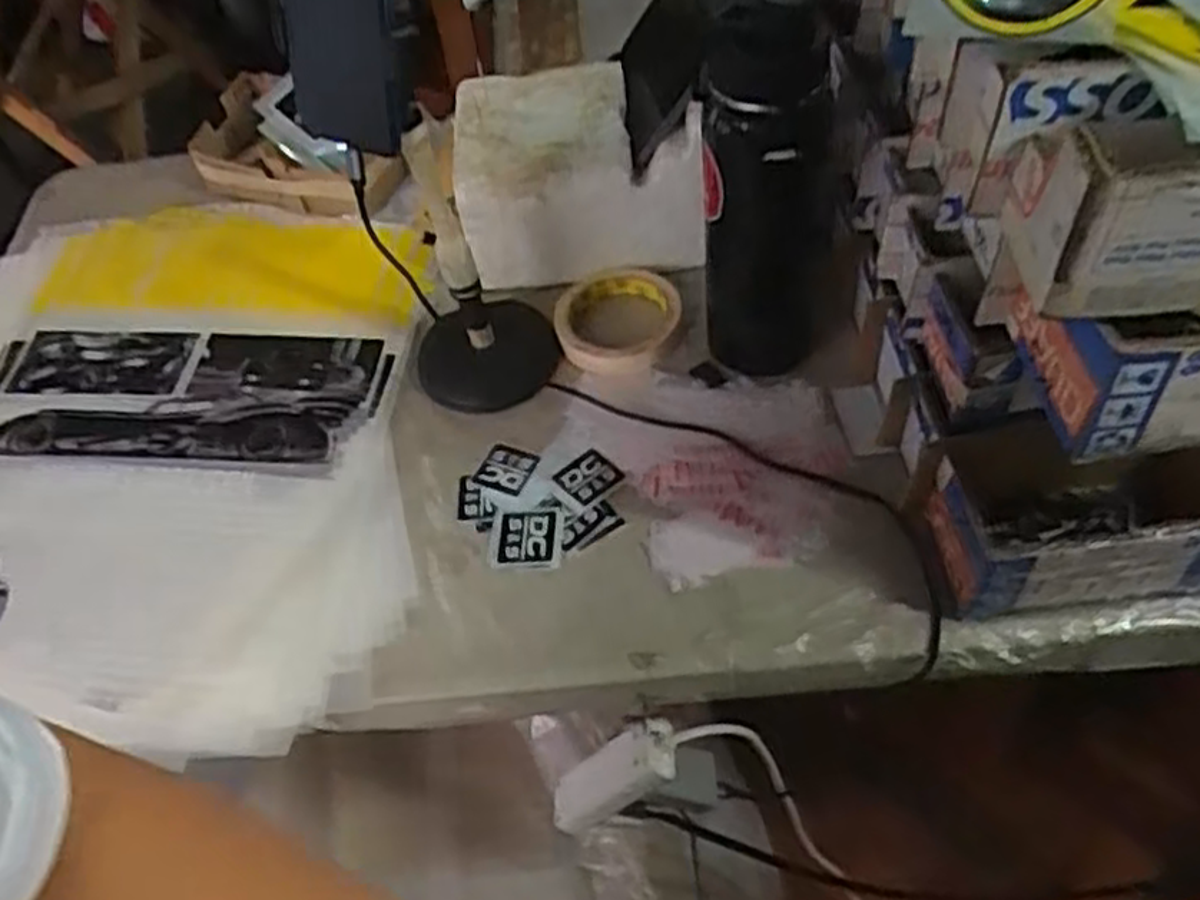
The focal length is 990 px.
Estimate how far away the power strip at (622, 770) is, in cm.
68.2
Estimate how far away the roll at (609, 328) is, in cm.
75.7
